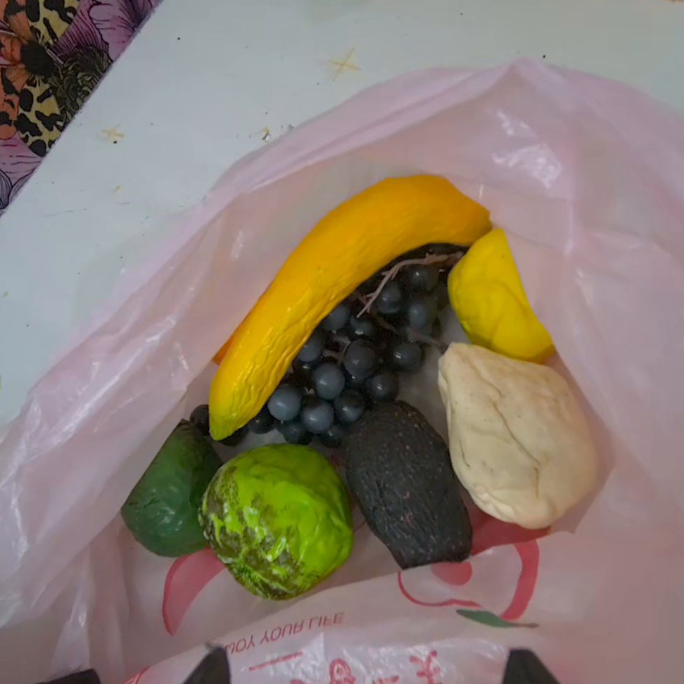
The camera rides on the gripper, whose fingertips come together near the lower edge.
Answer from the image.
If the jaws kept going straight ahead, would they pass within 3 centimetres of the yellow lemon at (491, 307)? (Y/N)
N.

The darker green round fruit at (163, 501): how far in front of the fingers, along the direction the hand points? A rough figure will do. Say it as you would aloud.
Thirteen centimetres.

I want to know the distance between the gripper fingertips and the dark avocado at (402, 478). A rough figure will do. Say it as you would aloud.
Thirteen centimetres.

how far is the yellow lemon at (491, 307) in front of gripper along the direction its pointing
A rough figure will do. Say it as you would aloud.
Sixteen centimetres.

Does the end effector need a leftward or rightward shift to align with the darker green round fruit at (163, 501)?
Left.

